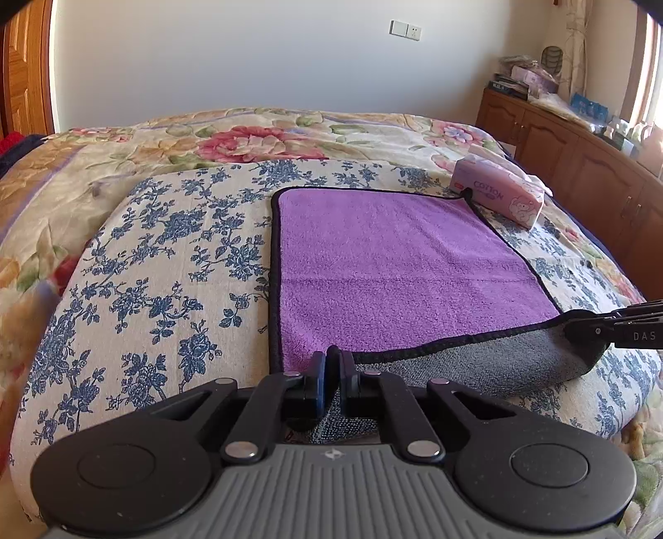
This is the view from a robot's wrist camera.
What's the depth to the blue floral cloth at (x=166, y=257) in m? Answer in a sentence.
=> I'd say 0.253 m.
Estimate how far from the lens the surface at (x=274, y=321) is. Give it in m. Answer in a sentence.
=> It's roughly 0.210 m from the lens.
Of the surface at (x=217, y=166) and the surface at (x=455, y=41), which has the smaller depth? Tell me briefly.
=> Should be the surface at (x=217, y=166).
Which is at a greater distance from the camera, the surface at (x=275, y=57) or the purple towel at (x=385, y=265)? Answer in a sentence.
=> It would be the surface at (x=275, y=57).
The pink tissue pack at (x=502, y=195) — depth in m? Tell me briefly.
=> Roughly 0.408 m.
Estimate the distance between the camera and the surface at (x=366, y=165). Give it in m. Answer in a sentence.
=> The camera is 0.471 m from the surface at (x=366, y=165).
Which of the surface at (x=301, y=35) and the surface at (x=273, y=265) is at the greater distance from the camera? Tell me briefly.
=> The surface at (x=301, y=35), I'd say.
